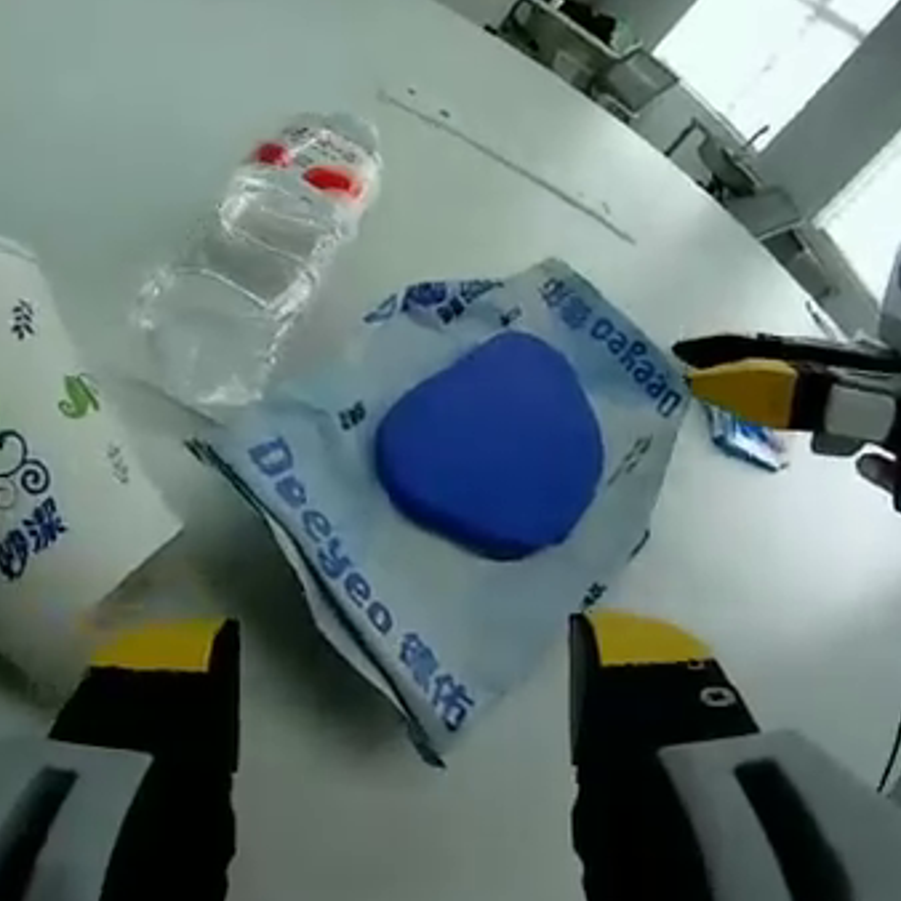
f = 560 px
The real width of the blue disc is roughly 7 cm.
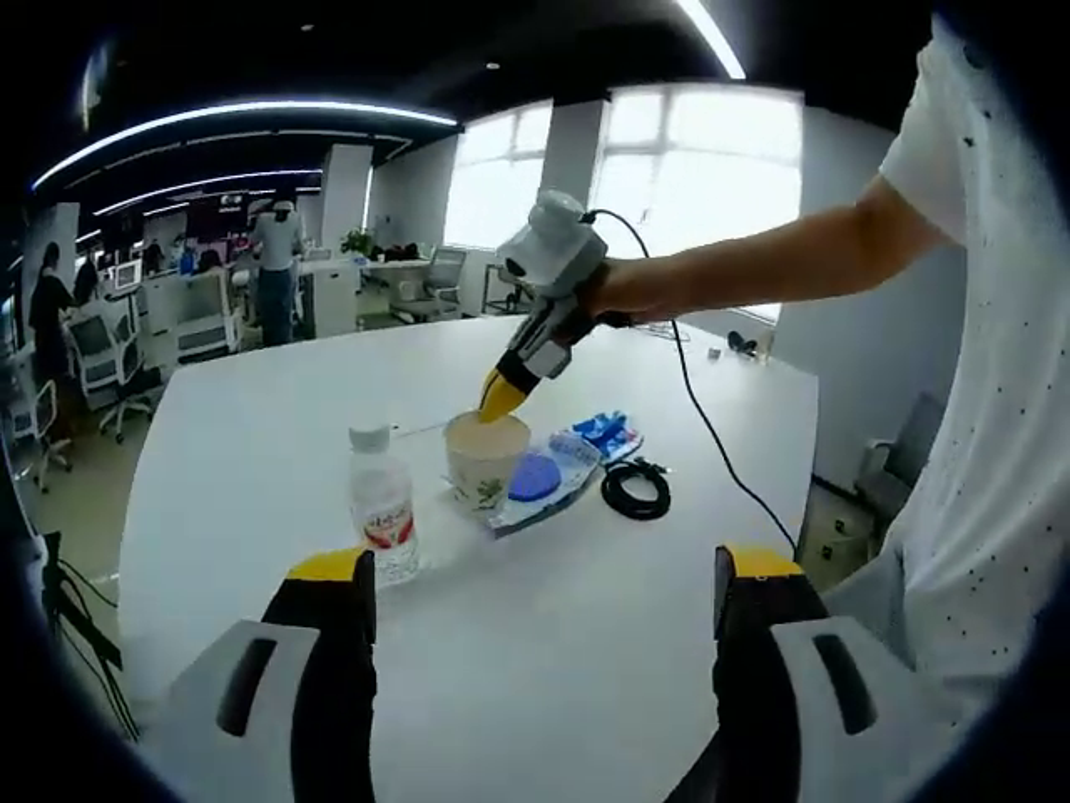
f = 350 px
The real width of the paper cup is roughly 6 cm.
